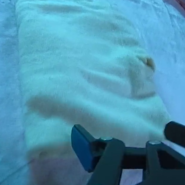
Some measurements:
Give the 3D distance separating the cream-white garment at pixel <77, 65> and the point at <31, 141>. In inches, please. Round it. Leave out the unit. 4
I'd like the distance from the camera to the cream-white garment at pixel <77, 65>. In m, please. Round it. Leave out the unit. 0.25
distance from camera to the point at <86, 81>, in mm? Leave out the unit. 240
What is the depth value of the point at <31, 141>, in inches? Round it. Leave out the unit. 7
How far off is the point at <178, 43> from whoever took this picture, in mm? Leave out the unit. 513
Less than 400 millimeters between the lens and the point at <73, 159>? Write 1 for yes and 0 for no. 1
